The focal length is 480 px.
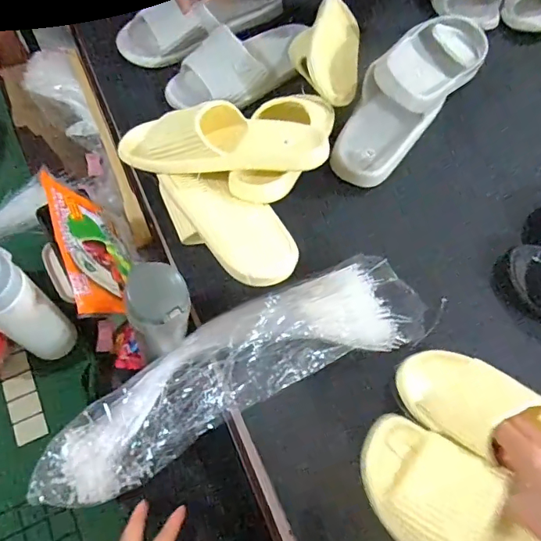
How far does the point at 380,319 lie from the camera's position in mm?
546

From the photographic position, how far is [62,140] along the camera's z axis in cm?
83.4

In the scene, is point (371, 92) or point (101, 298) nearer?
point (101, 298)

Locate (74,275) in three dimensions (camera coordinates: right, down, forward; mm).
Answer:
(-211, 5, 511)

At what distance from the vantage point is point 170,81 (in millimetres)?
742

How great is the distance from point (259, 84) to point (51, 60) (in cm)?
43.3

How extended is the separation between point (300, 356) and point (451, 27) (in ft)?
1.99

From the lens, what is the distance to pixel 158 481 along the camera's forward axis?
1.848 feet

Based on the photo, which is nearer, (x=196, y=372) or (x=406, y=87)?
(x=196, y=372)

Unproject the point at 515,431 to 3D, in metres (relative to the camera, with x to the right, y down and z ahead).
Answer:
(0.226, 0.148, 0.438)

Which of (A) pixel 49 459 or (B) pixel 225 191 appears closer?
(A) pixel 49 459

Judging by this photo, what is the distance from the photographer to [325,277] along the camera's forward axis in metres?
0.56

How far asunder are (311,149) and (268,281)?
20.0 centimetres

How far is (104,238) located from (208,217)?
14.4cm

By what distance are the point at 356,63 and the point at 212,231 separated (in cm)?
40.6

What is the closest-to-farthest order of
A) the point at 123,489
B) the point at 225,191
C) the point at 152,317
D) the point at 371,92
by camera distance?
the point at 152,317
the point at 123,489
the point at 225,191
the point at 371,92

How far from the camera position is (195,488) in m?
0.58

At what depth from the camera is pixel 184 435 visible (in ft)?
1.75

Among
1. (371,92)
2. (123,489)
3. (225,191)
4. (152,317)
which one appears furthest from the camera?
(371,92)

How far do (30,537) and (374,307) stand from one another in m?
0.49

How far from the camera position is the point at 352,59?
29.24 inches

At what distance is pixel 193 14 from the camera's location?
0.72 meters

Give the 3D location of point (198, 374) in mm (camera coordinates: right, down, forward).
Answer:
(-83, 120, 548)
